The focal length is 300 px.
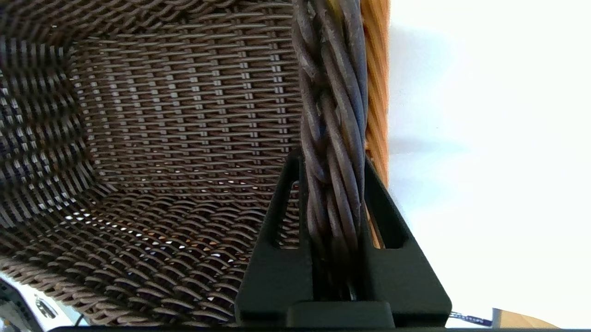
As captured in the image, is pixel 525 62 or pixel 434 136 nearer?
pixel 525 62

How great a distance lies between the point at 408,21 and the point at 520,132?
137 mm

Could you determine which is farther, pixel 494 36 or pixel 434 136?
pixel 434 136

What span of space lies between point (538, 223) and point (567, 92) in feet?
0.38

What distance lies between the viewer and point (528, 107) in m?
0.25

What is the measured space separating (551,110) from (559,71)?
0.101 feet

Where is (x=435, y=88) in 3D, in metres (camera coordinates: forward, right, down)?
(0.275, 0.129, -0.072)

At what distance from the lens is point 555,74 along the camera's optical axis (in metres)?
0.23

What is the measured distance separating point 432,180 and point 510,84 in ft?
0.35

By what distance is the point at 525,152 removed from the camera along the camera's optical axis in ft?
0.85

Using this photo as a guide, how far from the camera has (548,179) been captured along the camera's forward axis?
258 millimetres

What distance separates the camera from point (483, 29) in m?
0.24

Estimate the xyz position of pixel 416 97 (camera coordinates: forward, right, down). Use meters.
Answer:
(0.286, 0.115, -0.066)

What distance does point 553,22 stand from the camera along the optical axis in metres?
0.22

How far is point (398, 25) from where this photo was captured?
0.27 m

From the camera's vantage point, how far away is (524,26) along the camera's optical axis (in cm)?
23.0

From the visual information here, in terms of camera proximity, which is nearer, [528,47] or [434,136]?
[528,47]
